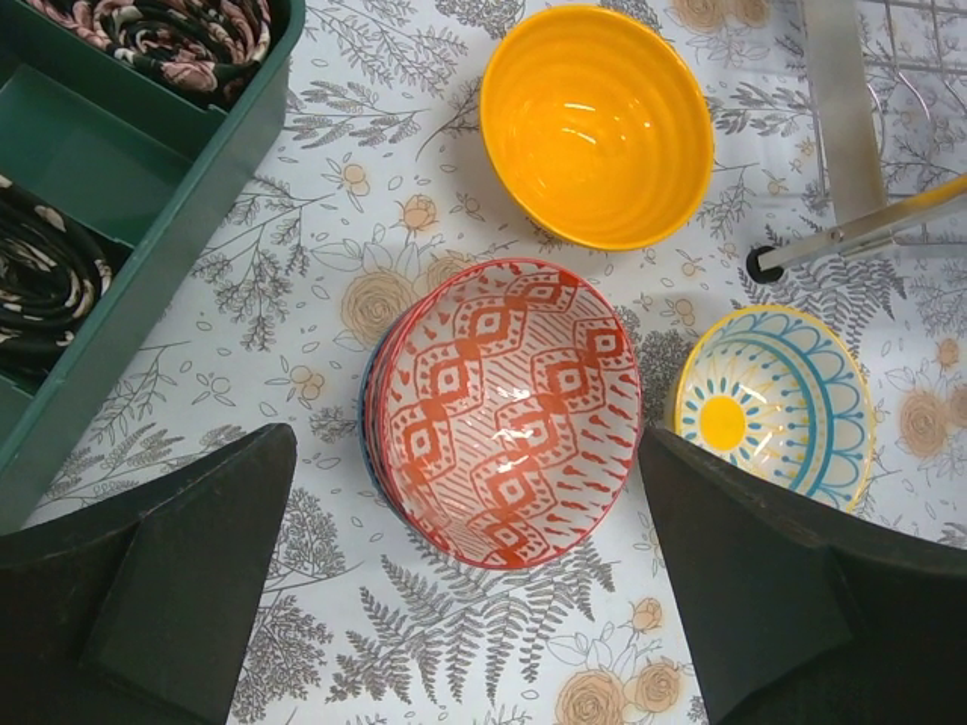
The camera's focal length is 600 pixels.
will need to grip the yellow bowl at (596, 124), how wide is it About 11.5 centimetres.
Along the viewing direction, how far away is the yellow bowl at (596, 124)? About 32.5 centimetres.
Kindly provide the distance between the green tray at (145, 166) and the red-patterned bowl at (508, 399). About 20.2 centimetres.
